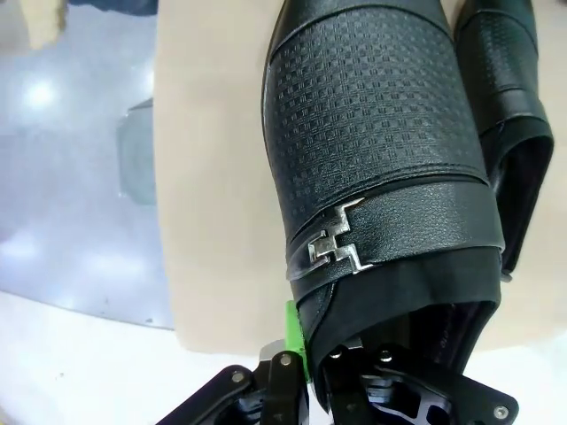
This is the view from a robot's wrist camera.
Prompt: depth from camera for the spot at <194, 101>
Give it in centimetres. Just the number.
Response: 24.7

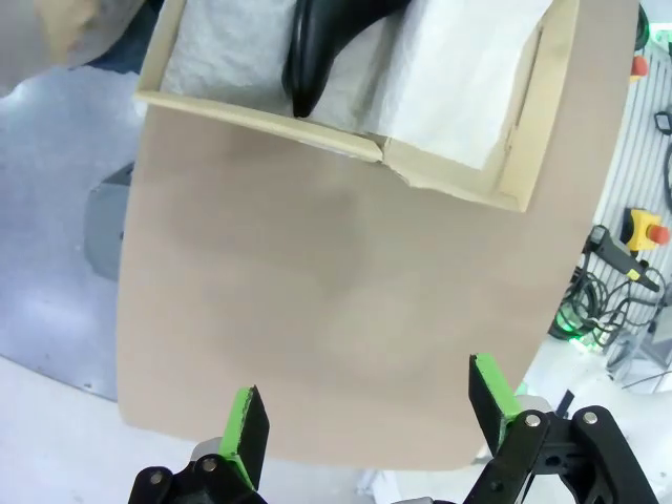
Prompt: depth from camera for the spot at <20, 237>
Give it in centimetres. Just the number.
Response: 124.1

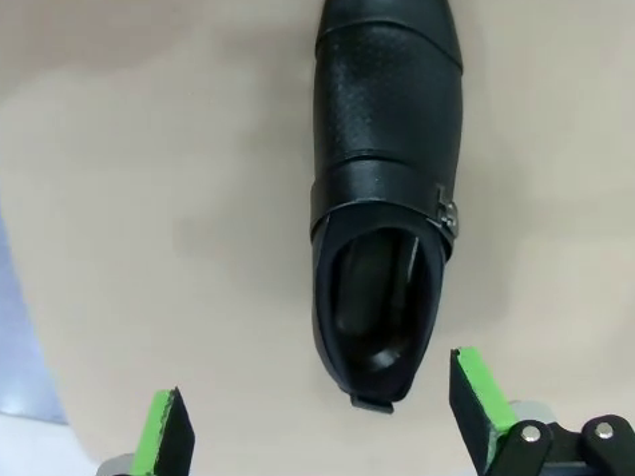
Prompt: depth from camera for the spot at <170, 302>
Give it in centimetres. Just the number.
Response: 35.0

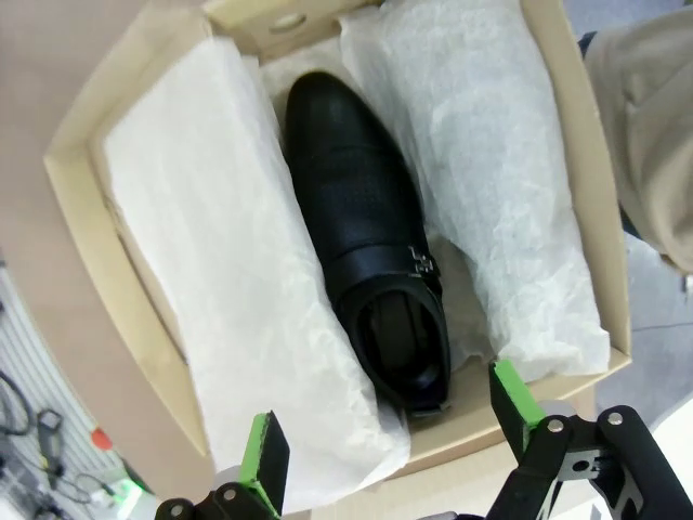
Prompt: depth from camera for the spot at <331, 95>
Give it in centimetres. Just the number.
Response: 26.3

